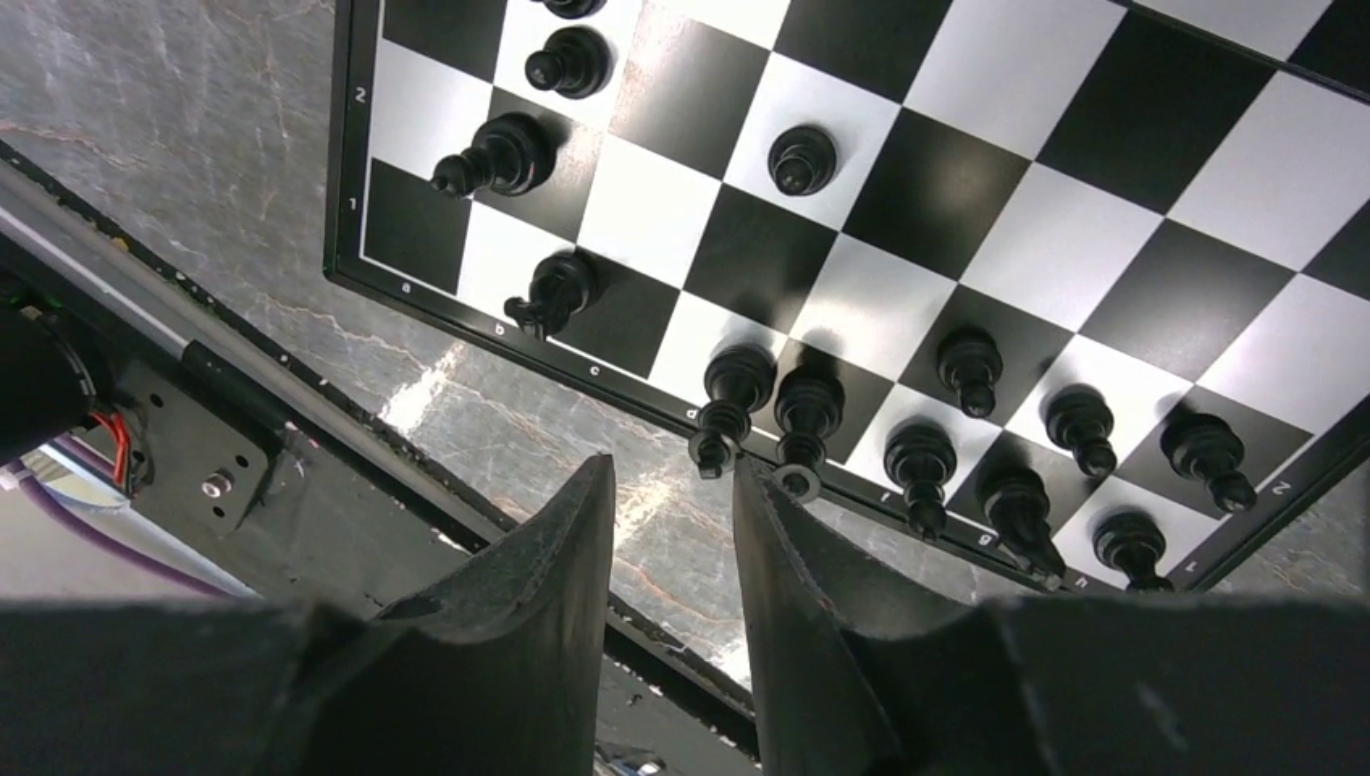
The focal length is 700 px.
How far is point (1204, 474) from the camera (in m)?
0.169
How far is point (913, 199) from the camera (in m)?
0.164
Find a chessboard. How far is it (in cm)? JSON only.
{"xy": [1081, 194], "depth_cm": 15.5}
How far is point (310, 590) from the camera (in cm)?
32.7
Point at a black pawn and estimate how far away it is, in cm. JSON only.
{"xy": [1201, 445], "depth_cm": 17.0}
